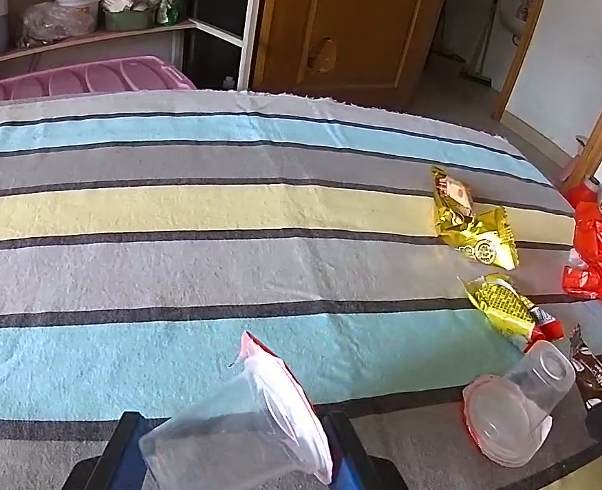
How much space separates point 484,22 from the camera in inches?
121.87

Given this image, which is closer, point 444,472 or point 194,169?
point 444,472

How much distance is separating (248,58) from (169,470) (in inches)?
40.55

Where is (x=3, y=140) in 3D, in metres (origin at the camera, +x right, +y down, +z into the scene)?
(-0.216, -0.088, 0.253)

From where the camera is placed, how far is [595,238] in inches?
8.90

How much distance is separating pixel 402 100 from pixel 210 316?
1.67 meters

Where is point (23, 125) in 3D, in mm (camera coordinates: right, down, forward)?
(-212, -105, 274)

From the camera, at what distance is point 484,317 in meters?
0.22

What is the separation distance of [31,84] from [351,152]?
33.52 inches

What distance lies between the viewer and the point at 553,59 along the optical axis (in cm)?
201.9

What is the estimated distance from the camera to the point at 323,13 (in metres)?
1.15

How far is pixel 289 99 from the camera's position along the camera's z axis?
0.37 m

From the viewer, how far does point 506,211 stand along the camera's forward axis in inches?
12.66

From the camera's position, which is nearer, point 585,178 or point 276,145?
point 276,145

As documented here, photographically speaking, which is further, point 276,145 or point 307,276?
point 276,145

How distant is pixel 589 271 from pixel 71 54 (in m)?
1.19

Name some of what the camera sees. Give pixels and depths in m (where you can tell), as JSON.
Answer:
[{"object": "clear plastic cup", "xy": [228, 443]}, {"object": "striped desk", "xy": [118, 271], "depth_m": 0.182}]

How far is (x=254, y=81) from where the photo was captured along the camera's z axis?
1176mm
